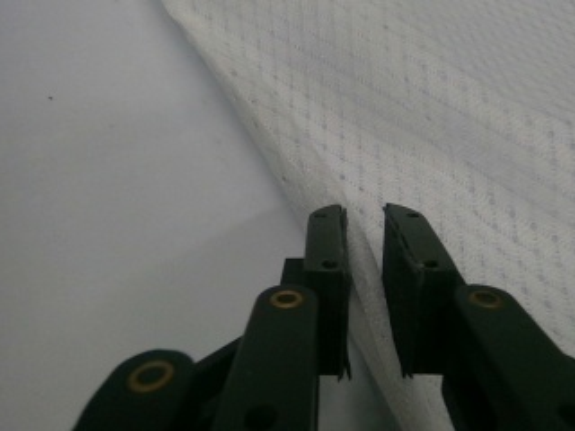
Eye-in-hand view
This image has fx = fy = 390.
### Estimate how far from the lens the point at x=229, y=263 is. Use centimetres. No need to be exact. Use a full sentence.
The photo places the point at x=229, y=263 at a depth of 16cm.

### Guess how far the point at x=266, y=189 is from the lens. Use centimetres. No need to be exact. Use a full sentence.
In this image, the depth of the point at x=266, y=189 is roughly 17cm.

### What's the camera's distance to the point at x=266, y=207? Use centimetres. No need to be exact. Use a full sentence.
The range from the camera to the point at x=266, y=207 is 16cm.

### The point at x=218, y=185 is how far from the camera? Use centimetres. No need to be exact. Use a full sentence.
Looking through the camera, the point at x=218, y=185 is about 18cm away.

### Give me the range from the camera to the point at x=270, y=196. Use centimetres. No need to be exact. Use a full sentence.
From the viewpoint of this photo, the point at x=270, y=196 is 16cm away.

